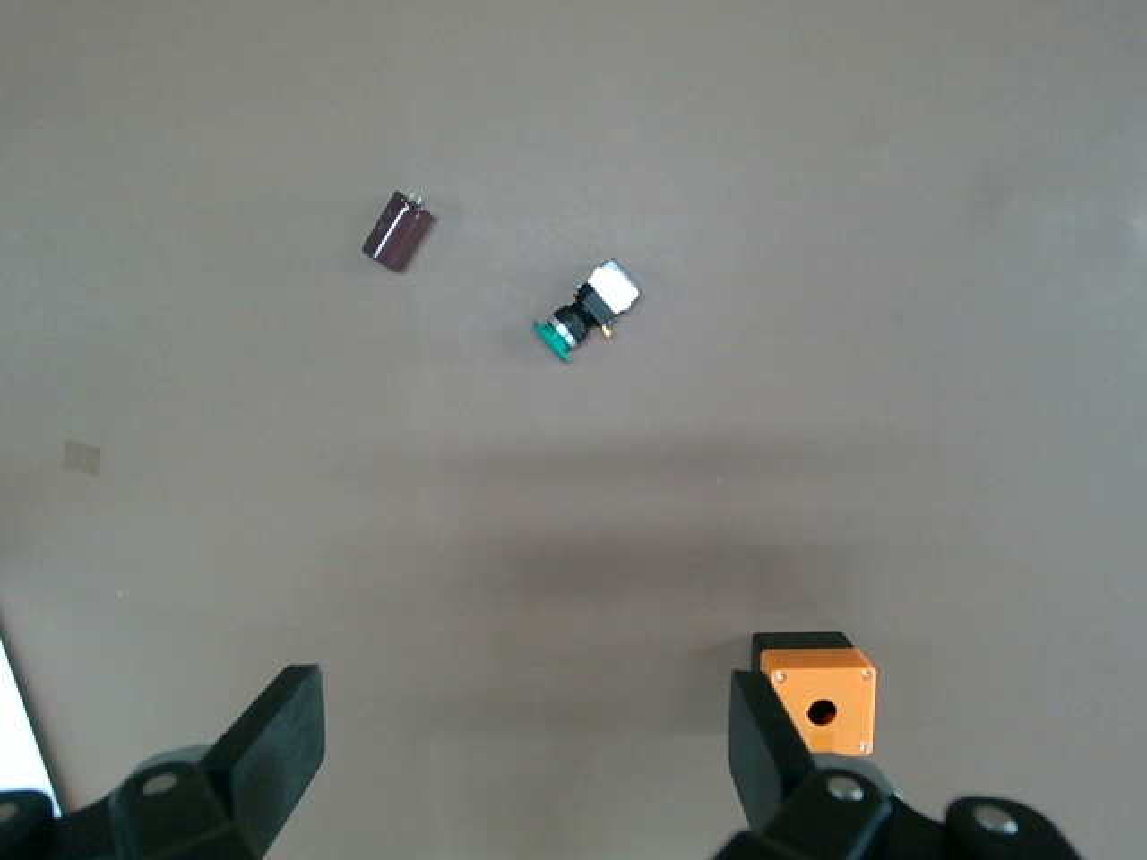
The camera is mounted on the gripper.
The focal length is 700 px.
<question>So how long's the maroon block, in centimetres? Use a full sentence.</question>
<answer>The longest side of the maroon block is approximately 5.3 centimeters.</answer>
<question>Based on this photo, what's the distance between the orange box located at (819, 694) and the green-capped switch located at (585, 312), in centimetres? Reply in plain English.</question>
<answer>Straight-line distance, the orange box to the green-capped switch: 33.2 centimeters.</answer>
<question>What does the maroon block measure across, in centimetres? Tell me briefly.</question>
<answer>For the maroon block, the width is 3.4 centimeters.</answer>
